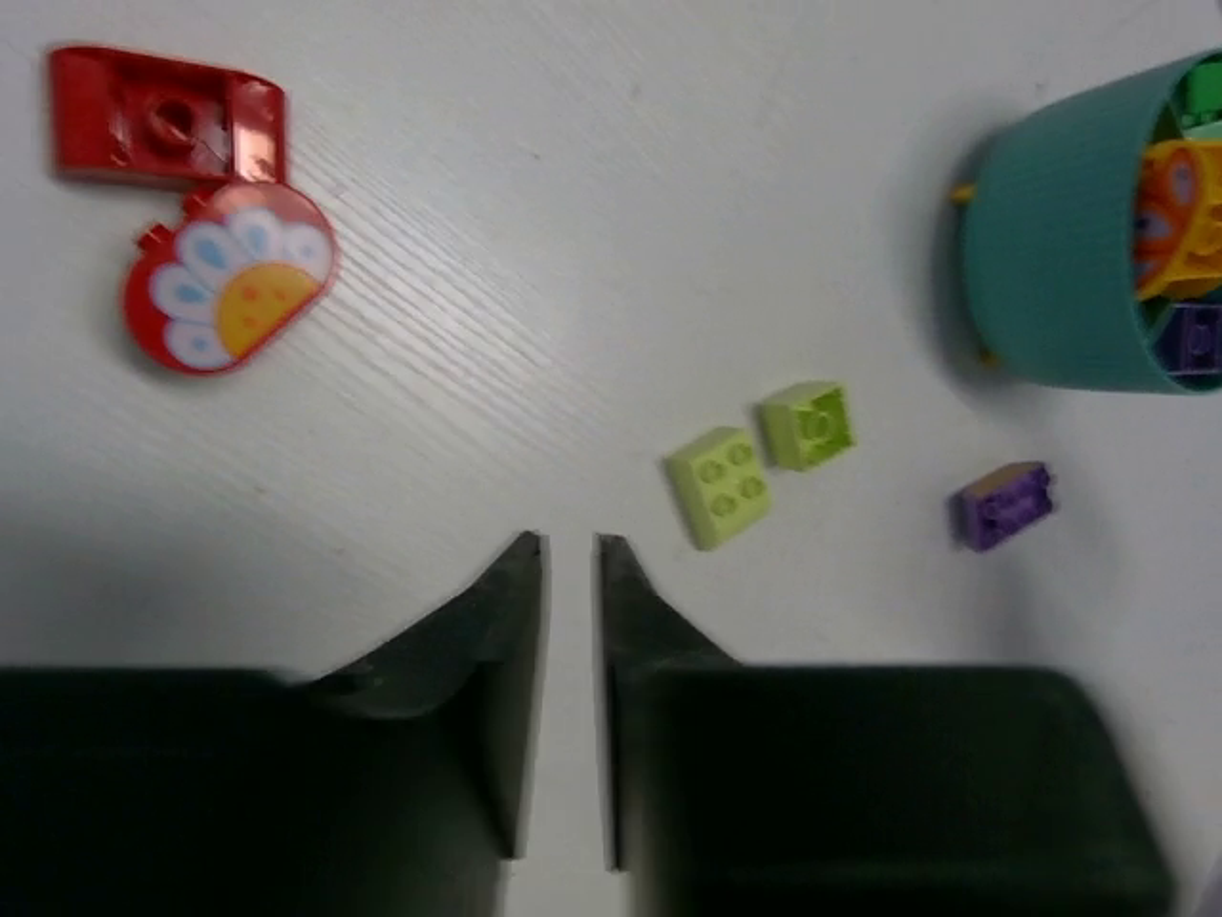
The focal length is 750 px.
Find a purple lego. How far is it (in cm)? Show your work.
Pixel: (1007, 501)
Edge pixels: (987, 476), (1020, 530)
Size in pixels = √((1020 - 987)² + (530 - 476)²) = 63 px
Real size ≈ 3.5 cm
Distance from the camera = focal length × real size / size in pixels = 750 × 3.5 / 63 = 41.7 cm
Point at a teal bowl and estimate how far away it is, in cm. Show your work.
Pixel: (1051, 211)
Edge pixels: (1089, 90), (1092, 388)
Size in pixels = √((1092 - 1089)² + (388 - 90)²) = 298 px
Real size ≈ 13.4 cm
Distance from the camera = focal length × real size / size in pixels = 750 × 13.4 / 298 = 33.7 cm
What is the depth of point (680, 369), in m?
0.320
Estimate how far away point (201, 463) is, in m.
0.241
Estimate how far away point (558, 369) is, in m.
0.295
